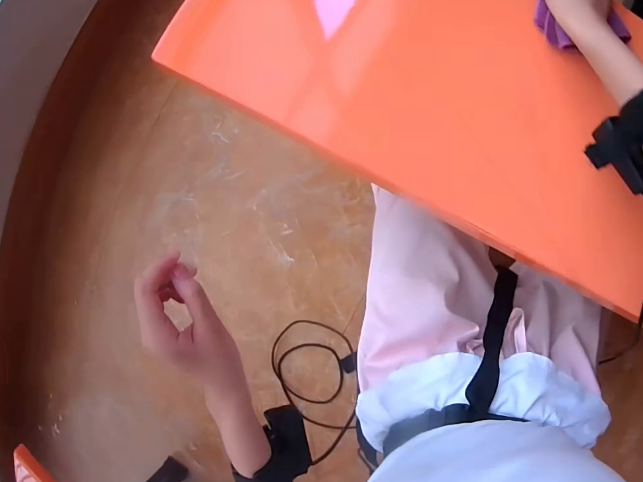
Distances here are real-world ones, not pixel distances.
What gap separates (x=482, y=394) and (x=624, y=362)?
577 millimetres

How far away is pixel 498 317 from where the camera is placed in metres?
0.458

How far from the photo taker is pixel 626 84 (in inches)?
8.55

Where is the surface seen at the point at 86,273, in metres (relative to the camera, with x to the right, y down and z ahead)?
(-0.654, 0.097, 0.975)

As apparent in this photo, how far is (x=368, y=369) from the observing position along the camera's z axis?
510 millimetres

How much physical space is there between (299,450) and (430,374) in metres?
0.163

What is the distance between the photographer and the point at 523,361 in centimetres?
38.1

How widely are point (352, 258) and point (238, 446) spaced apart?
524mm

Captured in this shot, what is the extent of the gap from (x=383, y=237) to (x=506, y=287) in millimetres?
187

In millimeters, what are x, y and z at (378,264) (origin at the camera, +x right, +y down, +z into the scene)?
(76, 32, 541)

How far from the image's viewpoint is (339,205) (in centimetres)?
79.1

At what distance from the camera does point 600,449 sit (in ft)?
2.397

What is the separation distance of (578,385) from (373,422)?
0.241 metres

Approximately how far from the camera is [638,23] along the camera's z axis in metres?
0.278

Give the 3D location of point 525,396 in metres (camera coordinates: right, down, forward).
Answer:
(0.199, 0.165, 0.356)

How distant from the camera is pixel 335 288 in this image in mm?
805

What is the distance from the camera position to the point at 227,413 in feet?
0.961

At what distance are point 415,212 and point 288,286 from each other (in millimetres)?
377
